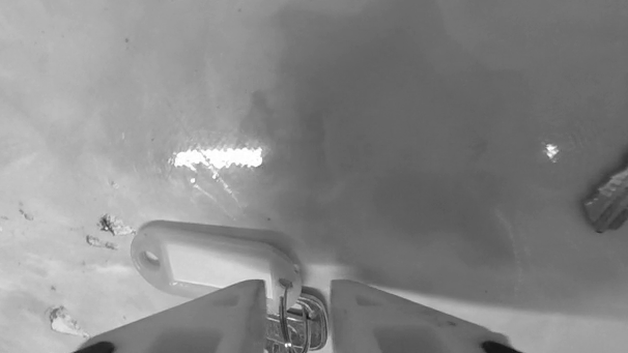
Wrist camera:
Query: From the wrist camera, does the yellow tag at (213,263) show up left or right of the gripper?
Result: Left
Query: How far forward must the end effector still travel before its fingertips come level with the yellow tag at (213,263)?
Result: 1.4 cm
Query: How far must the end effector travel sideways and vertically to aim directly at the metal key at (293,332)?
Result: Left: 0.1 cm, then down: 2.3 cm
